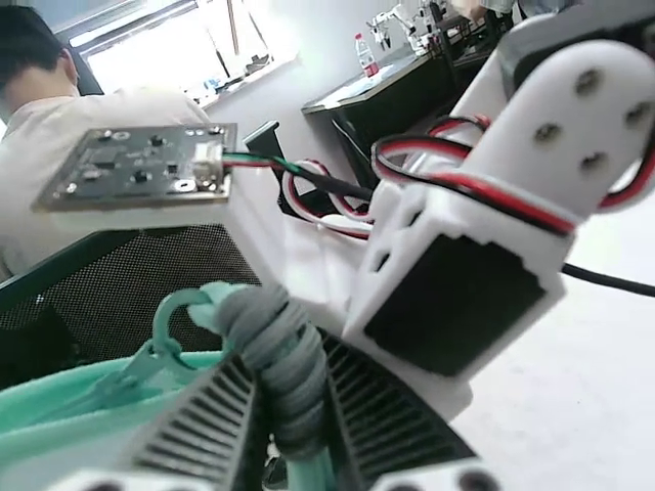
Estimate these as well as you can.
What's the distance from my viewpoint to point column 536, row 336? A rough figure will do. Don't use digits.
twenty-seven centimetres
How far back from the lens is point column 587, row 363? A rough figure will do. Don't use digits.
twenty-five centimetres
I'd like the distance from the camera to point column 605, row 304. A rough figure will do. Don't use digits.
twenty-seven centimetres
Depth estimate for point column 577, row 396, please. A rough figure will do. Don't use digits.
twenty-four centimetres
